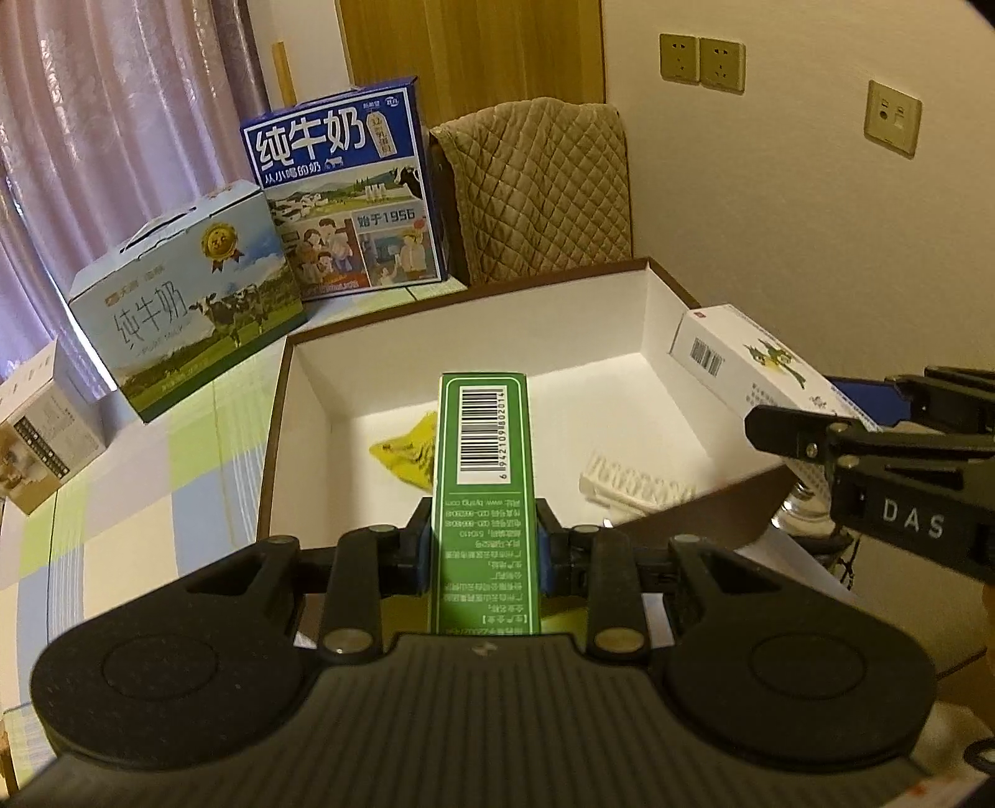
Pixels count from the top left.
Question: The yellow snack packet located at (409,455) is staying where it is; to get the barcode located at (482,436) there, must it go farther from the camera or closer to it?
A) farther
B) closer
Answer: A

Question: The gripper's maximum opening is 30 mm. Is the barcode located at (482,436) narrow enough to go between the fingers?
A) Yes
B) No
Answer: A

